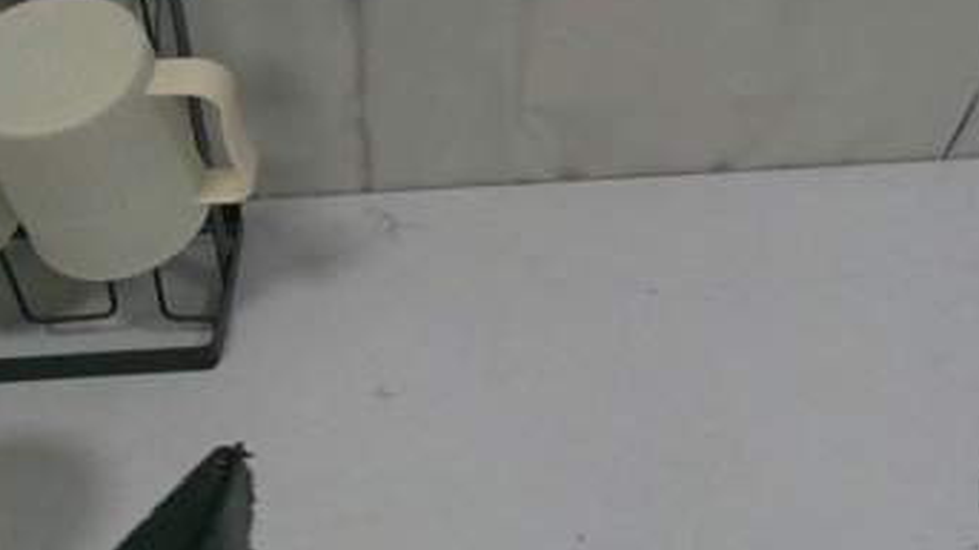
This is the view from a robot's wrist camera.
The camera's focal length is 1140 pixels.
[request] Does the cup at (70,107) lie on the left-hand or right-hand side of the gripper? Use a full sentence.
[reply] Relative to the gripper, the cup at (70,107) is on the left.
[request] Determine the axial distance between the fingertips and the cup at (70,107). Use a full sentence.
[reply] Measured along the approach axis, the fingertips are short of the cup at (70,107) by 12.0 inches.
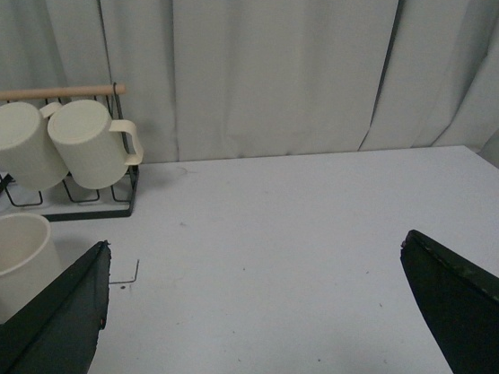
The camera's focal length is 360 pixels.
[request] Does the cup at (84,135) lie on the left-hand or right-hand side of the gripper? Use a full sentence.
[reply] Relative to the gripper, the cup at (84,135) is on the left.
[request] Determine the axial distance between the fingertips and the cup at (84,135). Use a full sentence.
[reply] Measured along the approach axis, the fingertips are short of the cup at (84,135) by 12.0 inches.
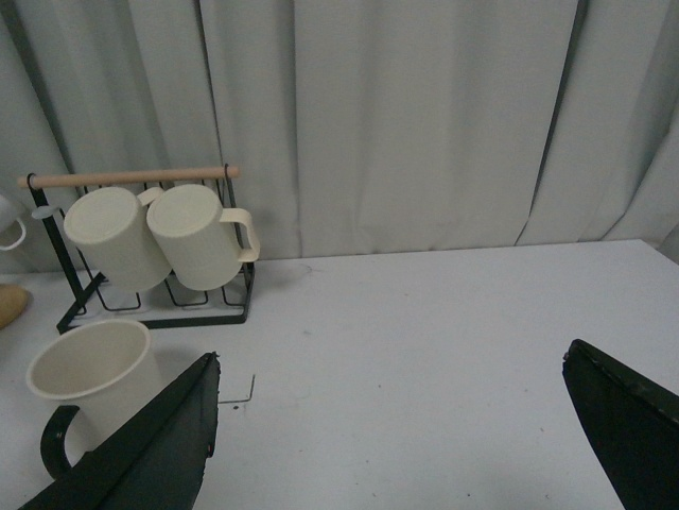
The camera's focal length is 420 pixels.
[request] Does the cup at (189,223) lie on the left-hand or right-hand side of the gripper? Use a full sentence.
[reply] Relative to the gripper, the cup at (189,223) is on the left.
[request] Determine the axial distance between the fingertips and the cup at (189,223). Use a full sentence.
[reply] Measured along the approach axis, the fingertips are short of the cup at (189,223) by 12.1 inches.
